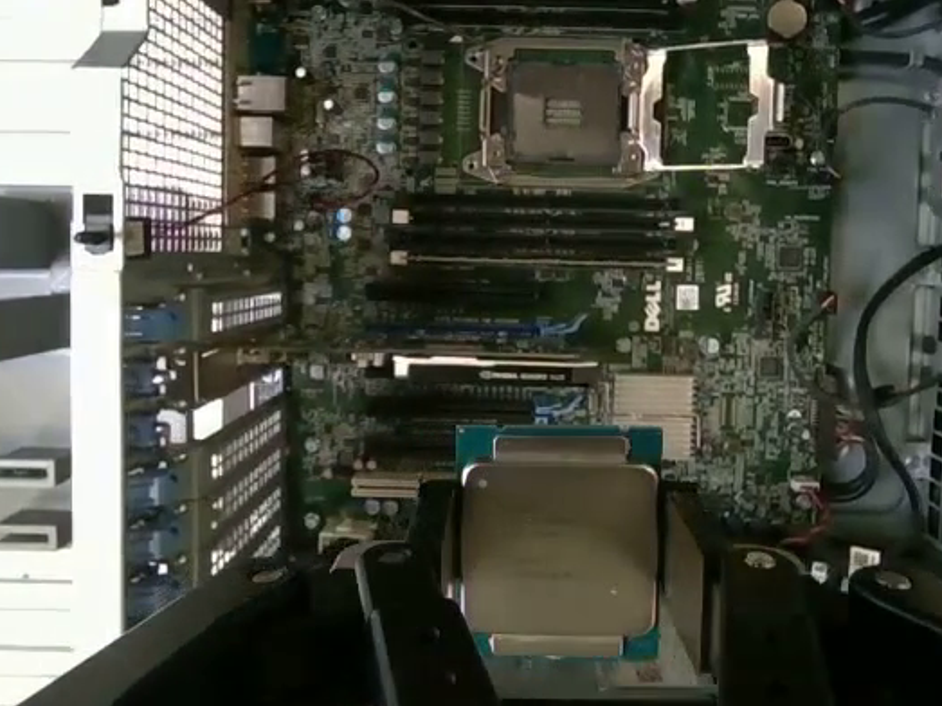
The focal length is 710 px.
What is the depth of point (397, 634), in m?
0.091
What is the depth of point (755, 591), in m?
0.102
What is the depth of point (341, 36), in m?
0.370
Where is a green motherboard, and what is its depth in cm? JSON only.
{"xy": [557, 217], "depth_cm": 37.0}
